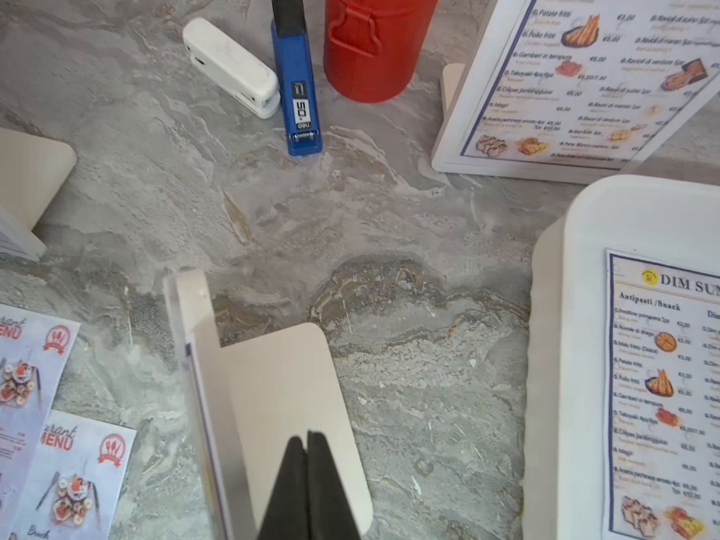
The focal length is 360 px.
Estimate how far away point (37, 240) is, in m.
0.324
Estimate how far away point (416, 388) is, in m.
0.296
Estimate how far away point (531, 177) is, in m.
0.333
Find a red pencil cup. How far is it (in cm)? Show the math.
Pixel: (379, 21)
Edge pixels: (326, 5), (424, 39)
Size in pixels = √((424 - 326)² + (39 - 5)²) = 104 px
Real size ≈ 8.6 cm
Distance from the camera = focal length · real size / size in pixels = 360 · 8.6 / 104 = 29.8 cm
